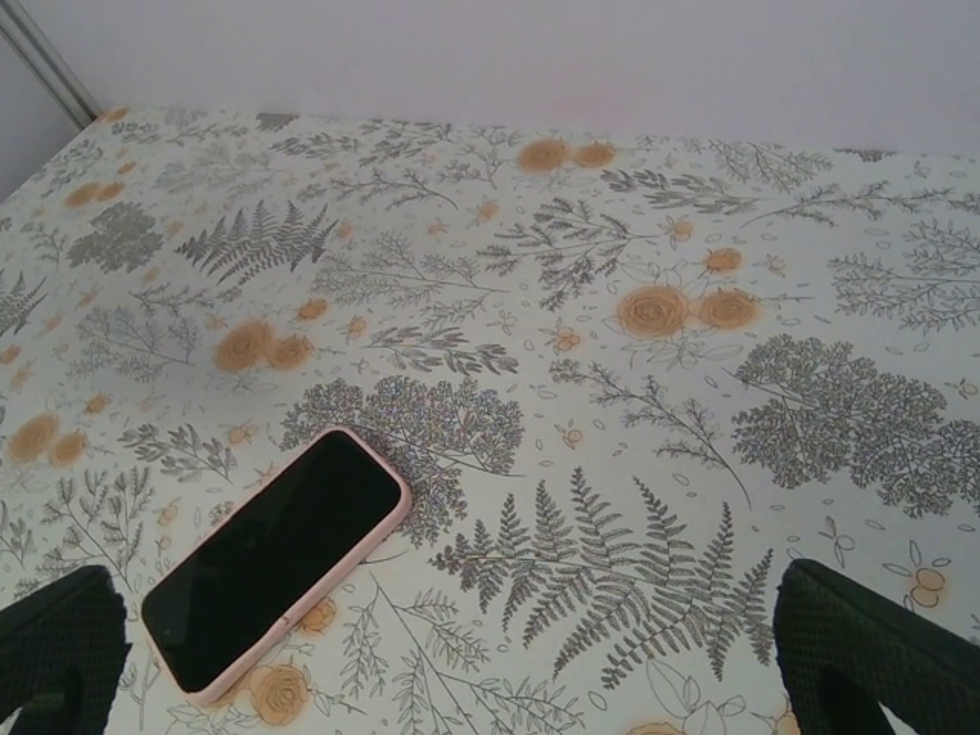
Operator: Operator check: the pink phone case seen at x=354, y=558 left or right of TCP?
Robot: left
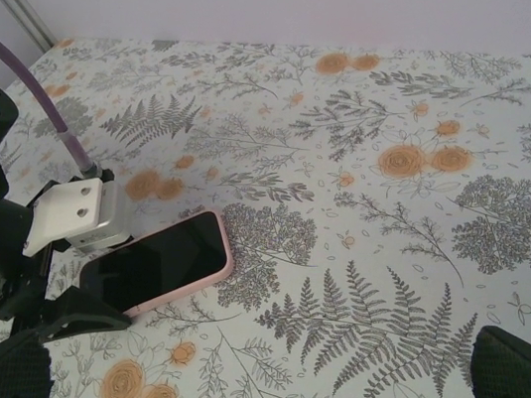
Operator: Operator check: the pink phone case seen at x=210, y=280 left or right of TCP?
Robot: left
